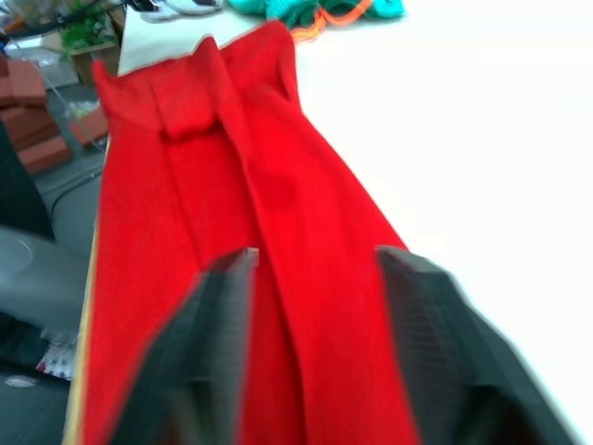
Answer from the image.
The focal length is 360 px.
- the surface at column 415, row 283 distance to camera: 7 cm.
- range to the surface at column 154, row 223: 21 cm.
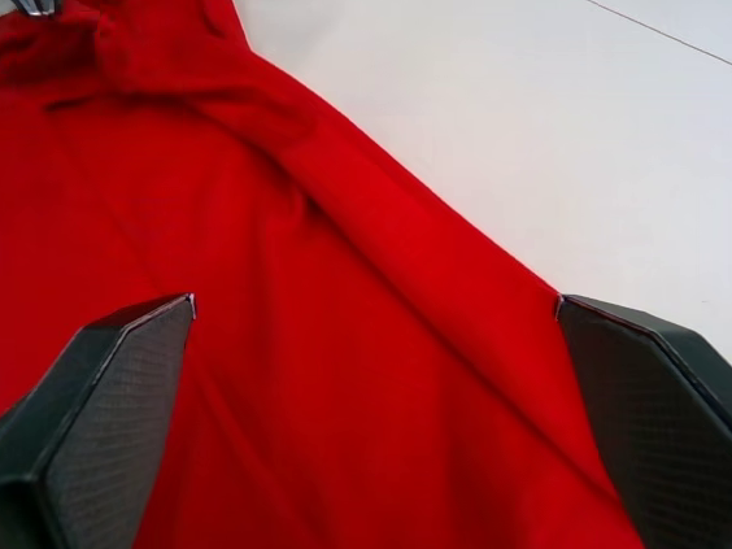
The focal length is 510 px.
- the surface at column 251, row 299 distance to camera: 18 cm.
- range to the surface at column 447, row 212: 21 cm.
